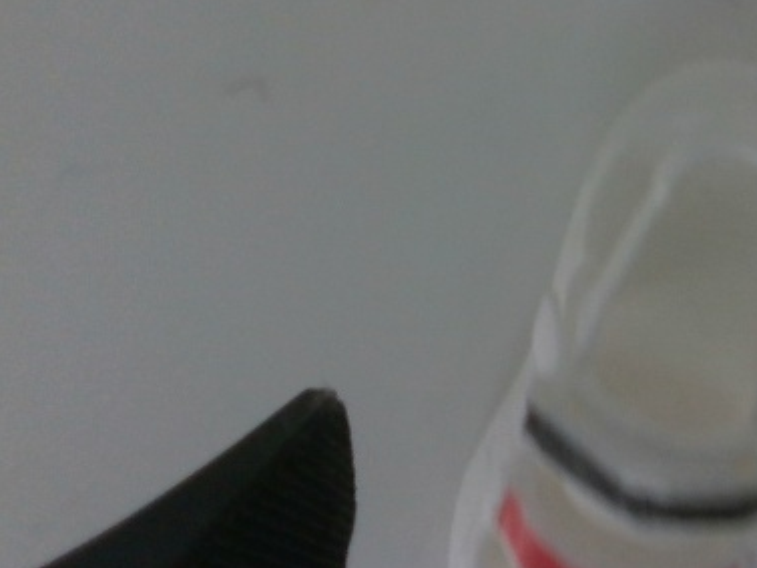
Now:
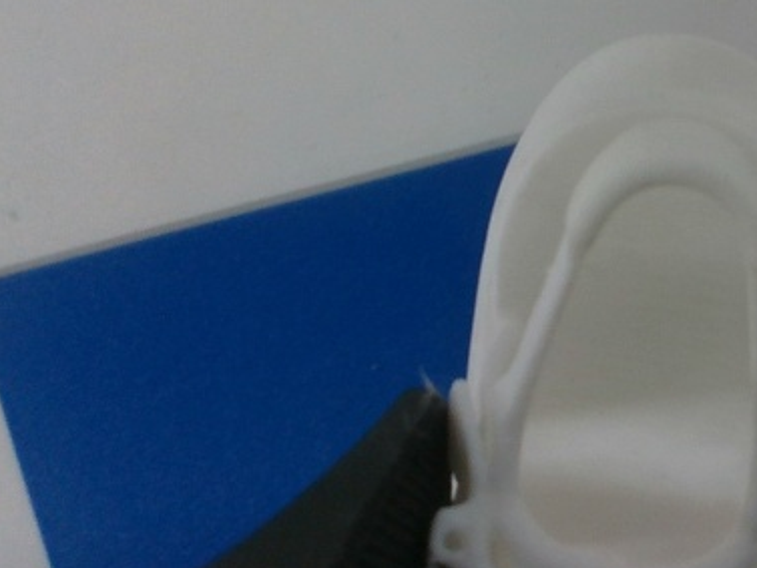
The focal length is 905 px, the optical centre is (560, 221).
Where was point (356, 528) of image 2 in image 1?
on the gripper
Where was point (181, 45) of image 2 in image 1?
out of view
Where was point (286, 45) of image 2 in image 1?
out of view
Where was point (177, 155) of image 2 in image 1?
out of view
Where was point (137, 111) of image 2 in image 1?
out of view
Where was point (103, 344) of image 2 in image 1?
out of view
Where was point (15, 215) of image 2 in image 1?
out of view
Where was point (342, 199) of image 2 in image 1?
out of view
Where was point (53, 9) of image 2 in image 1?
out of view
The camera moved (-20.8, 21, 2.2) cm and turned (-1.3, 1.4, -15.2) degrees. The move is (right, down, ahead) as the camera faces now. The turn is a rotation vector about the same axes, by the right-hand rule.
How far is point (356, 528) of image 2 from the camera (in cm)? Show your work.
Same point in image 1: it moves with the camera, so can't triangulate
Depth by eye ≈ 8.0 cm
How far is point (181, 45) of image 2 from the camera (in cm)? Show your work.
Same point in image 1: out of view, so can't triangulate
Depth by eye ≈ 18.3 cm
